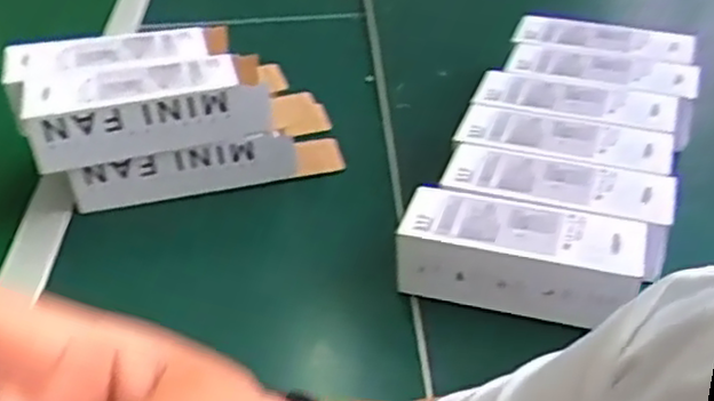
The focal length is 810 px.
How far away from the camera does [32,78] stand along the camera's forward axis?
69.8 centimetres

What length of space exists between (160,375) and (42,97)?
51.1 centimetres

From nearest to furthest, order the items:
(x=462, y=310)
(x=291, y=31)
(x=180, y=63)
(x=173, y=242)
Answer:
(x=462, y=310) < (x=180, y=63) < (x=173, y=242) < (x=291, y=31)

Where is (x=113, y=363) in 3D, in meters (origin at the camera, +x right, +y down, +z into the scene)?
(-0.067, 0.045, 0.223)

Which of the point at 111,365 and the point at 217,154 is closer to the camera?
the point at 111,365

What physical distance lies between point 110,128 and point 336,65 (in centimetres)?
45.9

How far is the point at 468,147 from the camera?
685 mm

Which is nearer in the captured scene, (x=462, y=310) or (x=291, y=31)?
(x=462, y=310)

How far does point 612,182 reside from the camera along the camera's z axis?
0.633 meters

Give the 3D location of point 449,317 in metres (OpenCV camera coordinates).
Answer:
(0.072, 0.091, 0.628)

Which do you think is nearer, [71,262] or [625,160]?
[625,160]

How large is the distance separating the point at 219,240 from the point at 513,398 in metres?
0.478

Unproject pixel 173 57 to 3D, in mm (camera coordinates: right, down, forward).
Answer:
(-165, -128, 725)

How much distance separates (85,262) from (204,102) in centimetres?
20.8

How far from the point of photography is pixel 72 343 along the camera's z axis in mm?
217

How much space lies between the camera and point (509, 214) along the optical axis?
2.012ft

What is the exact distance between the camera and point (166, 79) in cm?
67.9

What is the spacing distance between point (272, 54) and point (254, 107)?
372 mm

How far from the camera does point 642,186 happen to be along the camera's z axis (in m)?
0.626

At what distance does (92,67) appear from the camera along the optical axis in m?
0.714

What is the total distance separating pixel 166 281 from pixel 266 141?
0.182 meters

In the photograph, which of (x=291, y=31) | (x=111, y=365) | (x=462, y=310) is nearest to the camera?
(x=111, y=365)

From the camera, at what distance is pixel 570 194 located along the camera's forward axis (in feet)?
2.062
